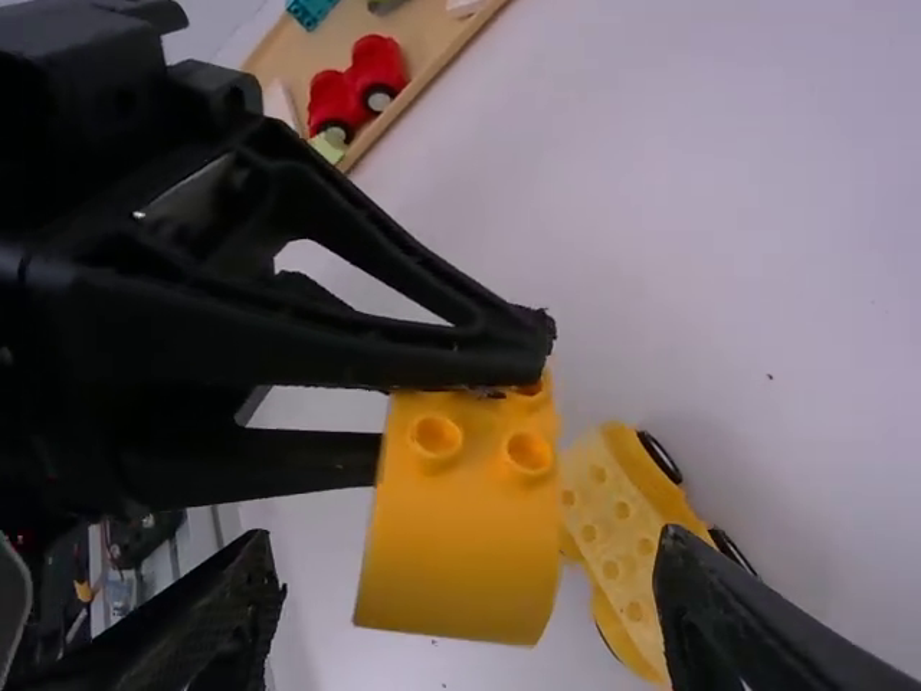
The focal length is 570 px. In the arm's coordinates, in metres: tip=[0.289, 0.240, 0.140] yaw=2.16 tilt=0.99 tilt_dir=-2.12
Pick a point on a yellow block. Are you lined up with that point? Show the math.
Yellow block: pixel (461, 553)
Where the gripper would land, going straight down: (466, 559)
Error right in the image ≈ 0.003 m
Error up in the image ≈ 0.001 m
Image right, in the arm's axes = (cos(yaw), sin(yaw)) = (cos(2.16), sin(2.16)) = (-0.556, 0.831)
Image up, in the arm's axes = (-sin(yaw), cos(yaw)) = (-0.831, -0.556)
Move = error right * image right + error up * image up = 0.003 * (-0.556, 0.831) + 0.001 * (-0.831, -0.556) = (-0.002, 0.002) m
Target = tip + move = (0.289, 0.240) + (-0.002, 0.002) = (0.287, 0.242) m
Distance to move = sqrt((-0.002)^2 + 0.002^2) = 0.003 m
Lined up (within 0.02 m)? 0.003 < 0.02, so yes
